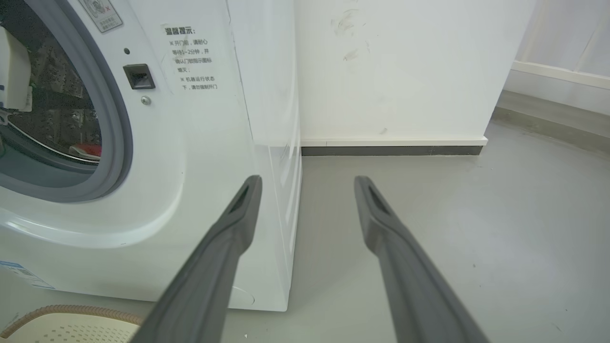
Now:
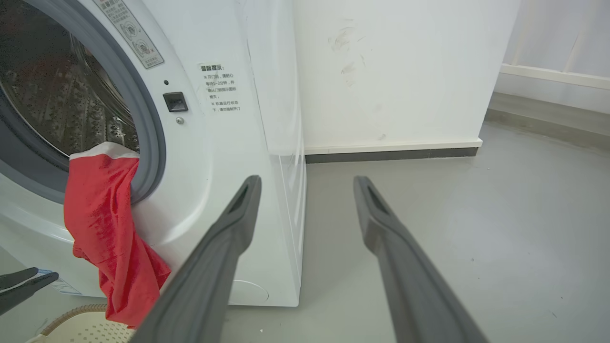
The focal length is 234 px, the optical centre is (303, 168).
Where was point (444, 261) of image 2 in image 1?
[444, 267]
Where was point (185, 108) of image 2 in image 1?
[151, 85]
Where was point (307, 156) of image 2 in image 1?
[303, 148]
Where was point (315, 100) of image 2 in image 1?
[314, 88]
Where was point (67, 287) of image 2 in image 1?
[38, 281]
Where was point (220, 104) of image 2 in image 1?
[192, 80]
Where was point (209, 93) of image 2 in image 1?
[178, 65]
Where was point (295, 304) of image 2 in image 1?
[283, 308]
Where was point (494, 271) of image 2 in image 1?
[496, 279]
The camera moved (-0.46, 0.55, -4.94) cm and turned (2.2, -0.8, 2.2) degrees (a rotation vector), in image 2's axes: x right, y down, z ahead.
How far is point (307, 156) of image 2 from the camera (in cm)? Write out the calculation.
Same point in image 1: (303, 148)
Lens distortion: small
Without the rotation = (303, 148) rotated by (-2.2, 0.8, -2.2) degrees = (306, 157)
Shift in x = 306 - 307 = -1 px, too small to triangulate
Depth ~ 98.0 cm
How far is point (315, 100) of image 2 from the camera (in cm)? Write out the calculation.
Same point in image 1: (314, 88)
Lens distortion: small
Without the rotation = (314, 88) rotated by (-2.2, 0.8, -2.2) degrees = (314, 97)
Shift in y = 97 - 100 = -3 px, too small to triangulate
Depth ~ 85.2 cm
